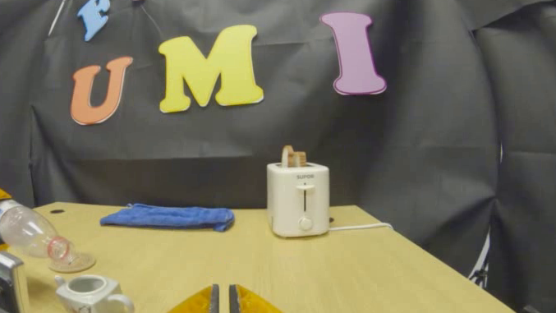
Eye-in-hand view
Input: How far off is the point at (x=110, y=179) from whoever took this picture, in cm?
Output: I'd estimate 80.1 cm.
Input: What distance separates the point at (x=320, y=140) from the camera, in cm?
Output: Approximately 74.6 cm.
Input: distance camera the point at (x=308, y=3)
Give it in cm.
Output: Maybe 74.4 cm.
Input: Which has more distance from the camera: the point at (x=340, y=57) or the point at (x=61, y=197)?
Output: The point at (x=61, y=197) is further away.
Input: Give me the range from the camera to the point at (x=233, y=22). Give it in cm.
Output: 79.4 cm from the camera.
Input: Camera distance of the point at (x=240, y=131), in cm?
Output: Maybe 76.9 cm.
